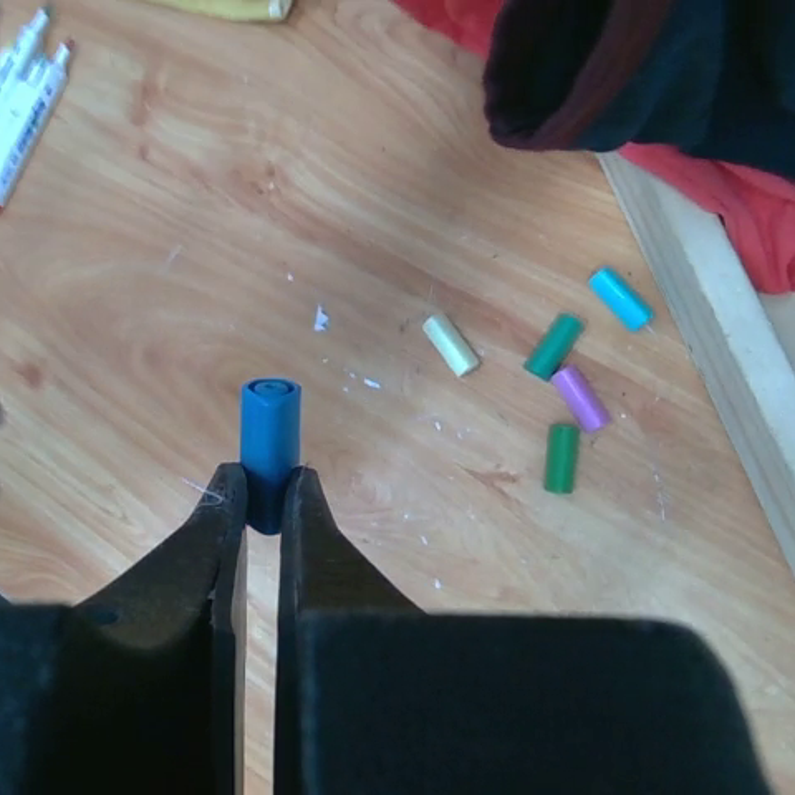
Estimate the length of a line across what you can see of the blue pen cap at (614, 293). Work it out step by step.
Real size ≈ 3.1 cm
Opposite edges: (595, 274), (645, 324)
Size in the image = sqrt((645 - 595)^2 + (324 - 274)^2) = 71 px
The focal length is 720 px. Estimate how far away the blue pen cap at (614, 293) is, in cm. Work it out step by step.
Depth = focal length * real size / size in the image = 720 * 3.1 / 71 = 31.4 cm
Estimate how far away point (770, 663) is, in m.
0.29
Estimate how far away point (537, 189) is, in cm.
33.7
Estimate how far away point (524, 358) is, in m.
0.33
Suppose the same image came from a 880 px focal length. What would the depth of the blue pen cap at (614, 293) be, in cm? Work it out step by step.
Depth = focal length * real size / size in the image = 880 * 3.1 / 71 = 38.4 cm
